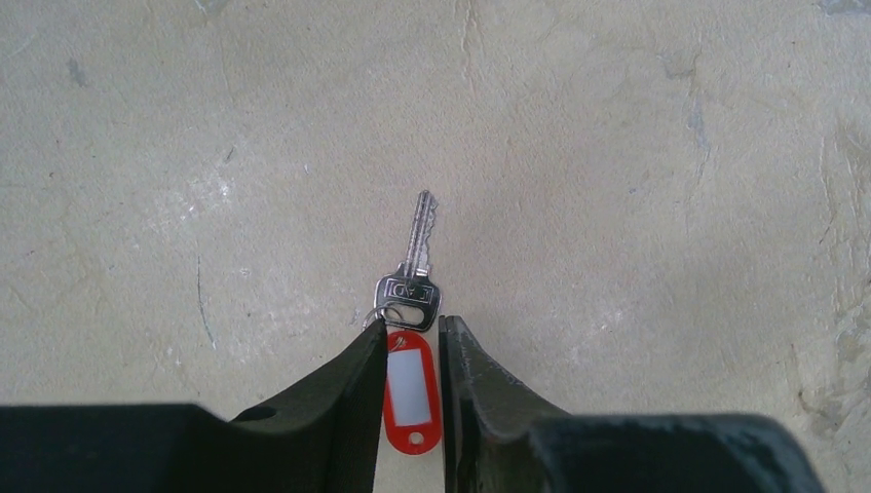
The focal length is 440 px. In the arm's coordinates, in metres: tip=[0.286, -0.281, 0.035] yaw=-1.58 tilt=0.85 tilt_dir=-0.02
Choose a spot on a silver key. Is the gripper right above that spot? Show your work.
Silver key: at (416, 251)
Spot straight below the gripper: (420, 316)
Gap right in the picture ≈ -0.001 m
Gap up in the picture ≈ 0.024 m
Picture right, in the arm's axes = (cos(yaw), sin(yaw)) = (cos(-1.58), sin(-1.58)) = (-0.009, -1.000)
Picture up, in the arm's axes = (-sin(yaw), cos(yaw)) = (1.000, -0.009)
Move = gap right · picture right + gap up · picture up = -0.001 · (-0.009, -1.000) + 0.024 · (1.000, -0.009) = (0.024, 0.001) m
Target = tip + move = (0.286, -0.281) + (0.024, 0.001) = (0.310, -0.280) m
Distance to move = √(0.024² + 0.001²) = 0.024 m
Lined up (within 0.02 m)? 0.024 ≥ 0.02, so no
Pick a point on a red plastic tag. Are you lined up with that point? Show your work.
Red plastic tag: at (411, 386)
Spot straight below the gripper: (420, 316)
Gap right in the picture ≈ -0.003 m
Gap up in the picture ≈ -0.025 m
Picture right, in the arm's axes = (cos(yaw), sin(yaw)) = (cos(-1.58), sin(-1.58)) = (-0.009, -1.000)
Picture up, in the arm's axes = (-sin(yaw), cos(yaw)) = (1.000, -0.009)
Move = gap right · picture right + gap up · picture up = -0.003 · (-0.009, -1.000) + (-0.025) · (1.000, -0.009) = (-0.025, 0.003) m
Target = tip + move = (0.286, -0.281) + (-0.025, 0.003) = (0.261, -0.278) m
Distance to move = √((-0.025)² + 0.003²) = 0.025 m
Lined up (within 0.02 m)? 0.025 ≥ 0.02, so no
